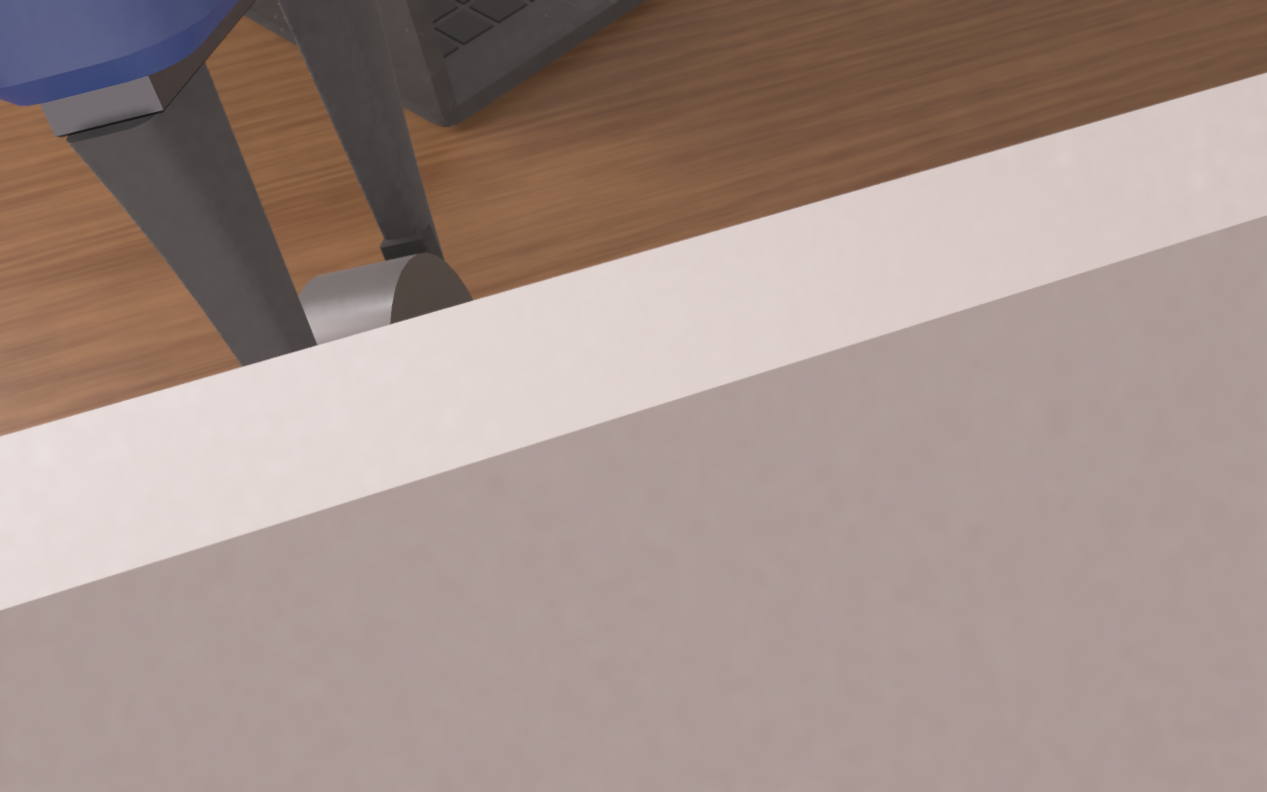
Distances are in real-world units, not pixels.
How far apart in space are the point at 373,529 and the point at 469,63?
0.583 metres

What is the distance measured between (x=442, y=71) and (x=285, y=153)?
0.067 metres

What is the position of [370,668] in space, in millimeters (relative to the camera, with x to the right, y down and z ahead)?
(-25, 26, 189)

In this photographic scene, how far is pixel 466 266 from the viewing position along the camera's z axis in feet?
2.228

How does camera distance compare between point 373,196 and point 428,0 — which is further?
point 428,0

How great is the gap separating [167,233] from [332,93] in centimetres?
7.6

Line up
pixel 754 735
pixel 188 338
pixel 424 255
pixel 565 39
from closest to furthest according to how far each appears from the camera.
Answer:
pixel 754 735 < pixel 424 255 < pixel 188 338 < pixel 565 39

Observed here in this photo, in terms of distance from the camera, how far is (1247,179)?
204mm

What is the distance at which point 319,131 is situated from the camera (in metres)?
0.732

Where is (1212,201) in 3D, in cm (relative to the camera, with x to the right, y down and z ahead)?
(5.9, -2.0, 20.1)

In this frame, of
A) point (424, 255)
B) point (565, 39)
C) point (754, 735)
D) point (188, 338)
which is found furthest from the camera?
point (565, 39)

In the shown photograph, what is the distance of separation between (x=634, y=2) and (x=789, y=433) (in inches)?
24.15

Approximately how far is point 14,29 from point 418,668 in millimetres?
111

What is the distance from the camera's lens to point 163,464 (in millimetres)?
175

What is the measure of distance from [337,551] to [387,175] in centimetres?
18.7

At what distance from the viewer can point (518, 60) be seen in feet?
2.441

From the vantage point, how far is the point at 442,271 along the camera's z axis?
350 millimetres

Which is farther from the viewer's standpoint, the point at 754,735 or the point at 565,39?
the point at 565,39

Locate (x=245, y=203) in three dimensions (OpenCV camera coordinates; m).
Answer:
(-0.057, -0.028, 0.287)

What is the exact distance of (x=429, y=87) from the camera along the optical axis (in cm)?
71.3

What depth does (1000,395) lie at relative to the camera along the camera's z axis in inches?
7.94

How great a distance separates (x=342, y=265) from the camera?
679 mm
